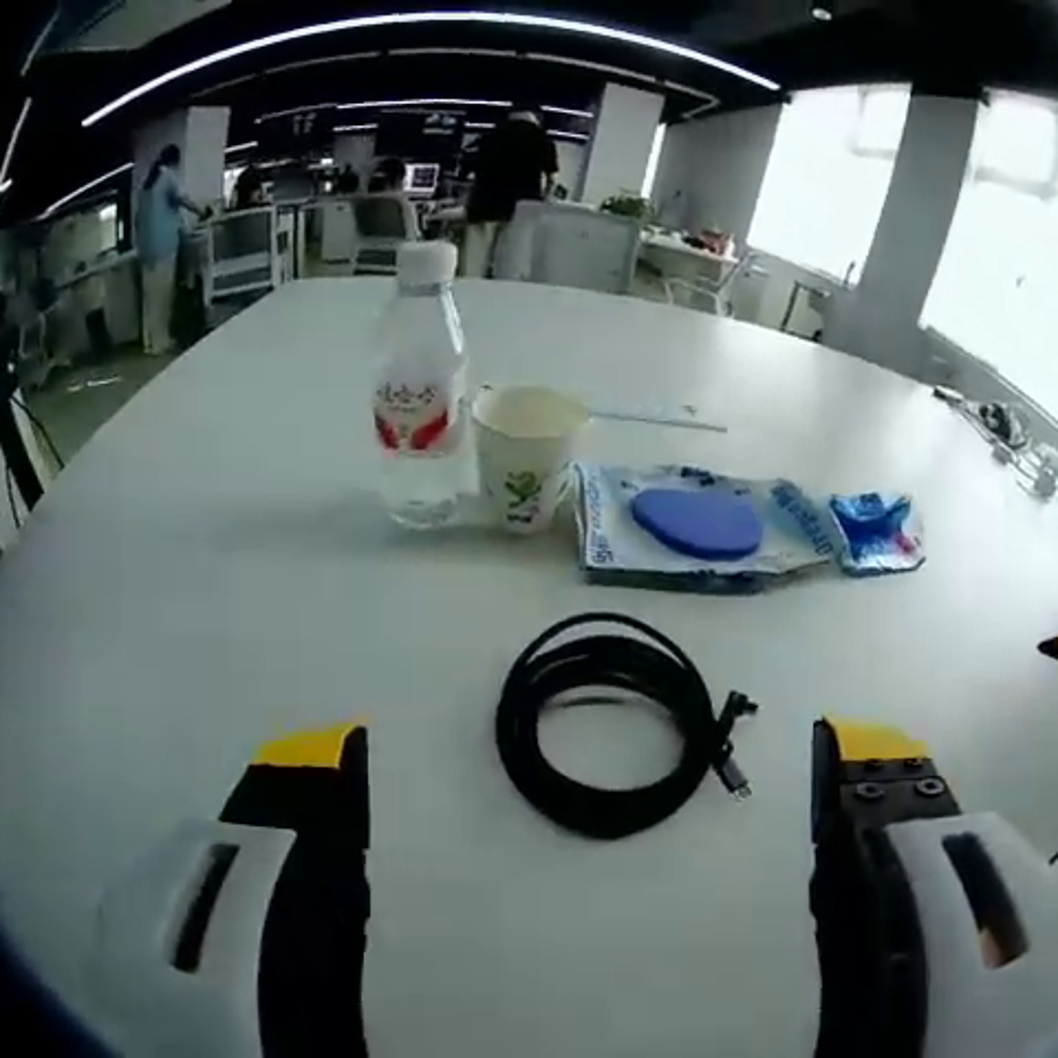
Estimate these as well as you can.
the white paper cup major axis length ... 9.6 centimeters
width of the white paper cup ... 5.3 centimeters
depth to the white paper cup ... 25.9 centimeters
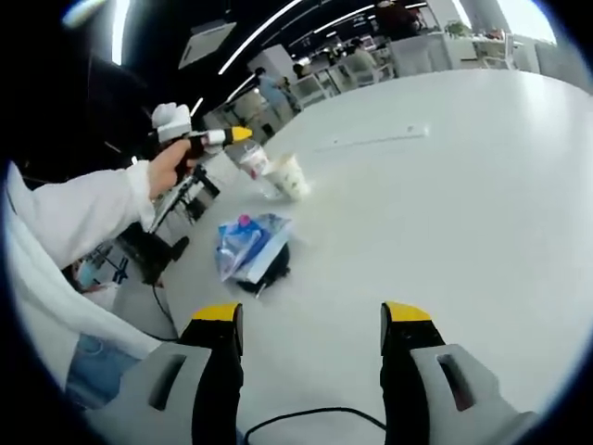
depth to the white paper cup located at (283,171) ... 34.1 centimeters
